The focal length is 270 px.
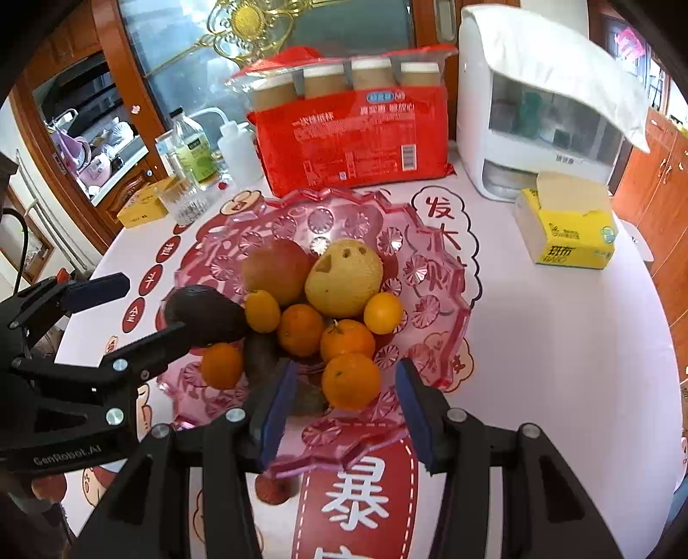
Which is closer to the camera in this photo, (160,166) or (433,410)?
(433,410)

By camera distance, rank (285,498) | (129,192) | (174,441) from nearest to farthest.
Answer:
(174,441)
(285,498)
(129,192)

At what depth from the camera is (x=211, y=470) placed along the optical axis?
0.05 meters

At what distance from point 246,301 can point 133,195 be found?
23.91 inches

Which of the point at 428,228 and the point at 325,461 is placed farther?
the point at 428,228

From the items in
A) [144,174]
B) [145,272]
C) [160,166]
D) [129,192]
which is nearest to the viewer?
[145,272]

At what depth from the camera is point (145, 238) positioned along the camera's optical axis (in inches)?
16.83

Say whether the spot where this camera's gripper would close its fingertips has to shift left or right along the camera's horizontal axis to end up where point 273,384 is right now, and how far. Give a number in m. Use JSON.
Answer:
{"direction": "left", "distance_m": 0.030}

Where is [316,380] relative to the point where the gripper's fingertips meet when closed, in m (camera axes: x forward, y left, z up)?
(0.093, 0.026, -0.037)

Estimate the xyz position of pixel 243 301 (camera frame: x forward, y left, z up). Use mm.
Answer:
(278, 113, -6)

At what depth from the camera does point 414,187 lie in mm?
364

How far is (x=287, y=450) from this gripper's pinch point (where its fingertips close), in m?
0.07

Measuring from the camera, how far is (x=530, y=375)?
0.640ft

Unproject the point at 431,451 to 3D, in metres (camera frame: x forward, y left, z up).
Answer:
(0.067, -0.026, -0.048)

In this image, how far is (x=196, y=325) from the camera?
0.623ft

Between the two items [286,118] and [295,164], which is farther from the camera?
[295,164]

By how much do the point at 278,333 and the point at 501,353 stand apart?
0.21 metres

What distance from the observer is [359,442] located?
13.7 centimetres

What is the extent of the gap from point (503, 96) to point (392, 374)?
1.061ft

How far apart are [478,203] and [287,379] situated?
354mm

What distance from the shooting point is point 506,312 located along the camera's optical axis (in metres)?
0.23

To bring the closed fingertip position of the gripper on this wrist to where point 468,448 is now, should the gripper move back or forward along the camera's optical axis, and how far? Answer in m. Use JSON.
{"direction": "back", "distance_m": 0.068}

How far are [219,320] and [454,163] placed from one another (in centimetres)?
43.4

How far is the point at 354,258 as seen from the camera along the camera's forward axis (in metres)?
0.21

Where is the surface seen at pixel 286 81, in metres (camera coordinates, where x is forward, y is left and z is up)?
(0.250, 0.075, 0.277)

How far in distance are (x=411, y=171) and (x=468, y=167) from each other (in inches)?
3.63

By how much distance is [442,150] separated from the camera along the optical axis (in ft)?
1.09
